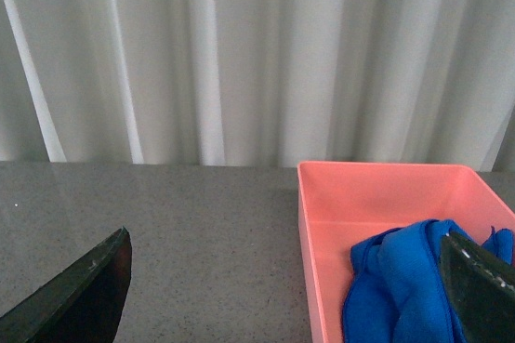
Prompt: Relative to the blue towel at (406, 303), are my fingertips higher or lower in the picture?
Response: higher

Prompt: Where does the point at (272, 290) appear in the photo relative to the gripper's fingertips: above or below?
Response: below

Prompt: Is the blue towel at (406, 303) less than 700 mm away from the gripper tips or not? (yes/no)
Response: yes

